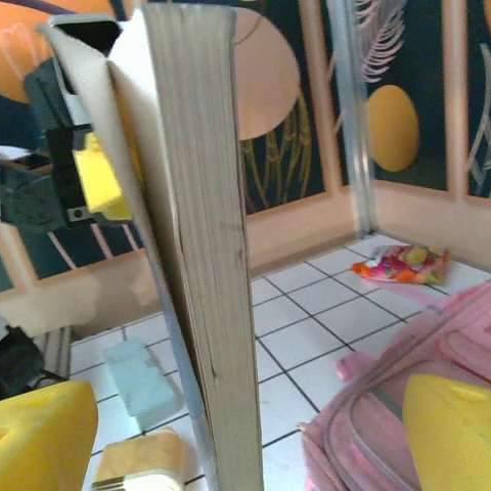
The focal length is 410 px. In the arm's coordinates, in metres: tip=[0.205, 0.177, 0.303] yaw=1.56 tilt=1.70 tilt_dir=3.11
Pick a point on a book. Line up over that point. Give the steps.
Book: at (158, 97)
Where the gripper would land: below the image
Offset right in the image ~ -0.001 m
Offset up in the image ~ -0.019 m, after correcting for the viewing angle (in raw pixels, the point is above the landing spot)
Image right, in the arm's axes = (cos(yaw), sin(yaw)) = (cos(1.56), sin(1.56)) = (0.011, 1.000)
Image up, in the arm's axes = (-sin(yaw), cos(yaw)) = (-1.000, 0.011)
Move = offset right * image right + offset up * image up = -0.001 * (0.011, 1.000) + (-0.019) * (-1.000, 0.011) = (0.019, -0.001) m
Target = tip + move = (0.205, 0.177) + (0.019, -0.001) = (0.224, 0.176) m
Distance to move = sqrt(0.019**2 + (-0.001)**2) = 0.019 m
Lined up to begin with (within 0.02 m)? 0.019 < 0.02, so yes
